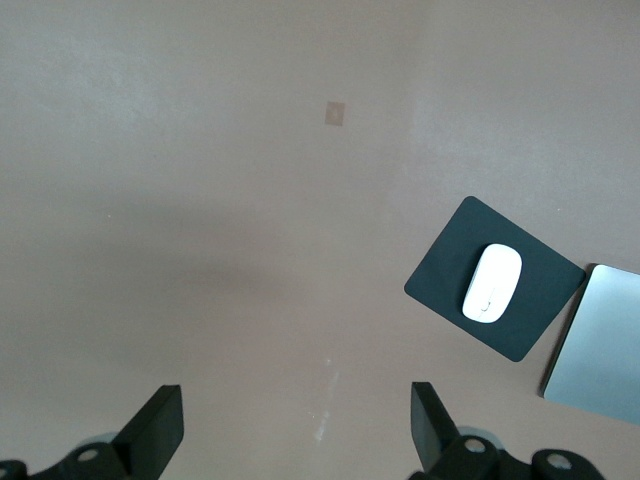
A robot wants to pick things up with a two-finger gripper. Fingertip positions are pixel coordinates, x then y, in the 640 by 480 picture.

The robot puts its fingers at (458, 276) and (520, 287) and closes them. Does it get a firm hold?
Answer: Yes

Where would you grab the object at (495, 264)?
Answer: [[460, 277], [517, 290]]

